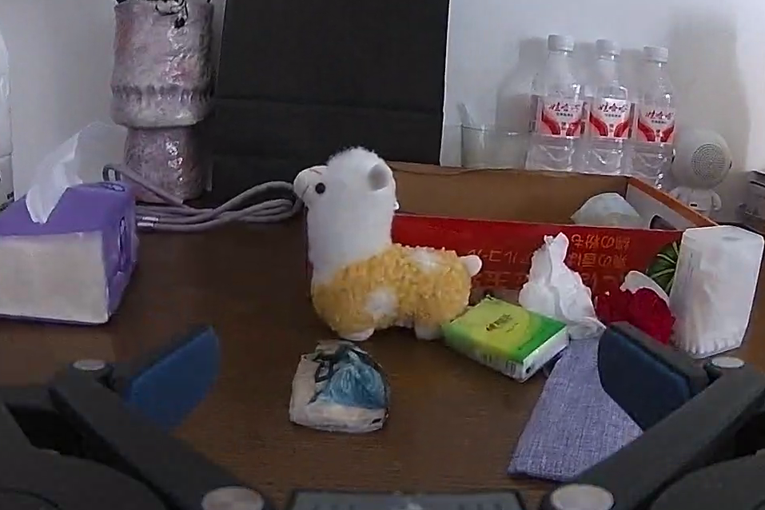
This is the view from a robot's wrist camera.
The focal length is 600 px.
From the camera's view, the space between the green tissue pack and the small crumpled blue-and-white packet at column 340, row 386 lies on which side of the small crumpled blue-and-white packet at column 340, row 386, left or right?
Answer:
right
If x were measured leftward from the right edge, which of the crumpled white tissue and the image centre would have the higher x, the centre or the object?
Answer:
the centre
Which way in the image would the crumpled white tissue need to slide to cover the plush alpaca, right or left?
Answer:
left
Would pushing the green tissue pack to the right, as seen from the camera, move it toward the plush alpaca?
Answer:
no
